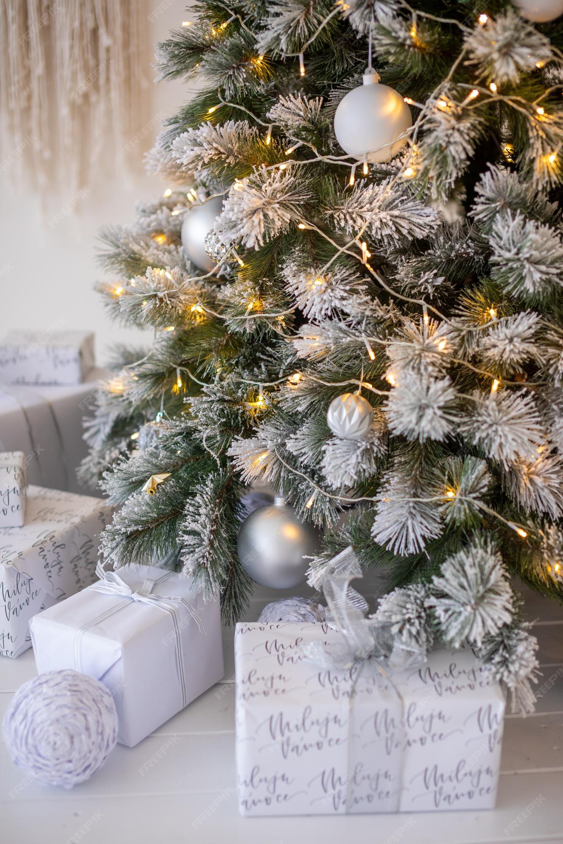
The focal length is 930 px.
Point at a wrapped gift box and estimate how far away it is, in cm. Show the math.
Position in the image: (362, 729)
Endpoints: (237, 711), (499, 749)
Apparent size = √((499 - 237)² + (749 - 711)²) = 265 px
Real size ≈ 25.6 cm
Distance = focal length × real size / apparent size = 930 × 25.6 / 265 = 89.8 cm
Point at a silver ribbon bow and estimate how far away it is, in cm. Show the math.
Position in the image: (367, 674)
Endpoints: (346, 547), (384, 811)
Apparent size = √((384 - 346)² + (811 - 547)²) = 267 px
Real size ≈ 26.6 cm
Distance = focal length × real size / apparent size = 930 × 26.6 / 267 = 92.7 cm
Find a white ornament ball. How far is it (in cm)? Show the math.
Position in the image: (372, 120)
Endpoints: (369, 160), (374, 71)
Apparent size = √((374 - 369)² + (160 - 71)²) = 89 px
Real size ≈ 9.0 cm
Distance = focal length × real size / apparent size = 930 × 9.0 / 89 = 94.0 cm
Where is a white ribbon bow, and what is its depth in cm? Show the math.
Position in the image: (142, 596)
Endpoints: (96, 572), (200, 618)
Apparent size = √((200 - 96)² + (618 - 572)²) = 114 px
Real size ≈ 13.1 cm
Distance = focal length × real size / apparent size = 930 × 13.1 / 114 = 106.9 cm
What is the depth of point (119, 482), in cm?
114.5
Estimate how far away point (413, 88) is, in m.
0.993
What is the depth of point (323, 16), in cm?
94.4
